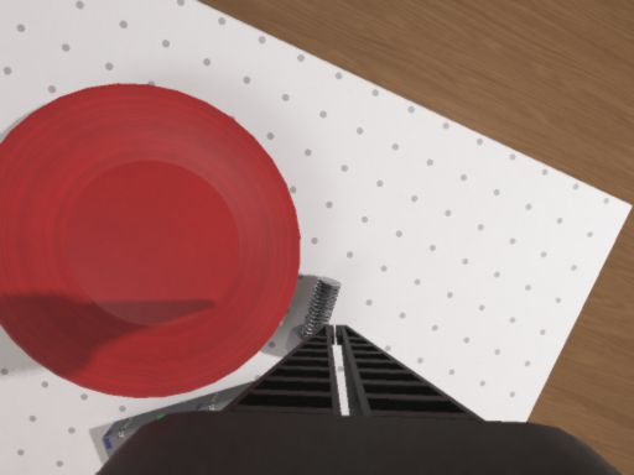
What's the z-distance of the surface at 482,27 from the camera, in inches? 36.7 in, roughly.
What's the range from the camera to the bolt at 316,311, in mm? It's roughly 237 mm from the lens.
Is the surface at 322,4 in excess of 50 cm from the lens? yes
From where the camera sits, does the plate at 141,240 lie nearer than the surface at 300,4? yes
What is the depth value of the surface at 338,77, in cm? Looks like 24.2 cm.
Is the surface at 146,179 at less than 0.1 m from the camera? no
